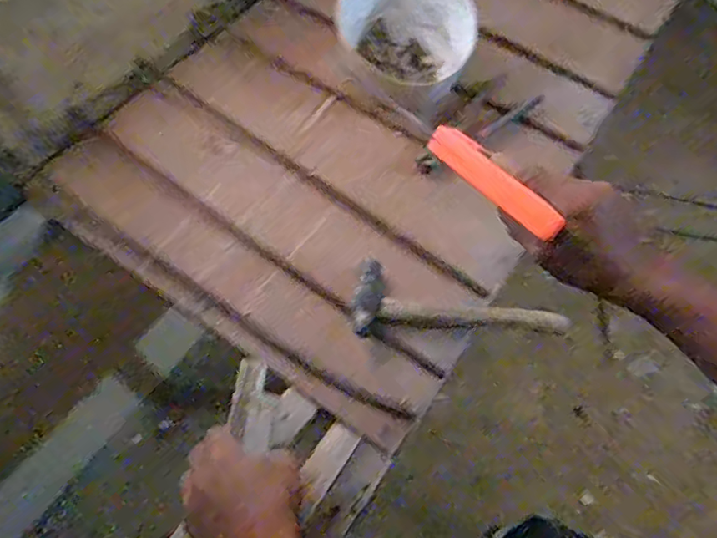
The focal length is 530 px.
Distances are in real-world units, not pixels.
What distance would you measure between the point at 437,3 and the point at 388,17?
0.244ft

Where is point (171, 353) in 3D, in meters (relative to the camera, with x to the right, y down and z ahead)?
(-0.202, 0.091, 0.569)

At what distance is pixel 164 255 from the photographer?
0.62m

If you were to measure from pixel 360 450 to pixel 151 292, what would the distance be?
295 millimetres

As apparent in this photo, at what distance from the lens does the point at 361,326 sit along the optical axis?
575 millimetres

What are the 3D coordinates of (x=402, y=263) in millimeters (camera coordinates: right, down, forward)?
(53, -6, 636)

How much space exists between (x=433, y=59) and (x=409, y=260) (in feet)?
1.20

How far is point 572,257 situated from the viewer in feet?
1.45

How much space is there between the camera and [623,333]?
550mm

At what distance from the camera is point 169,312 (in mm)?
595

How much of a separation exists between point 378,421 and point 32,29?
2.006 ft

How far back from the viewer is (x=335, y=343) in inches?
23.33

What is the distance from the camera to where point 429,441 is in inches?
21.75

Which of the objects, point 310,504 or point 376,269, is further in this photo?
point 376,269

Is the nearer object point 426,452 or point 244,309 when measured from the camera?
point 426,452

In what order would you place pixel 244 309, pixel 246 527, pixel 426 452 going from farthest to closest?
pixel 244 309 → pixel 426 452 → pixel 246 527

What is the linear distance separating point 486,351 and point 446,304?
0.224 ft

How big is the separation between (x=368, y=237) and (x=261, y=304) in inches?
5.99

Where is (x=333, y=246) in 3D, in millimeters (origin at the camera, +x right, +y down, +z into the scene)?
(-31, -27, 644)

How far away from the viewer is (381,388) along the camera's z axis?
0.58 meters

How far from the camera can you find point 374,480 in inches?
20.94

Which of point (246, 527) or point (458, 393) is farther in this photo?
point (458, 393)

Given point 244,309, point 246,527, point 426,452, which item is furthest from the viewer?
point 244,309
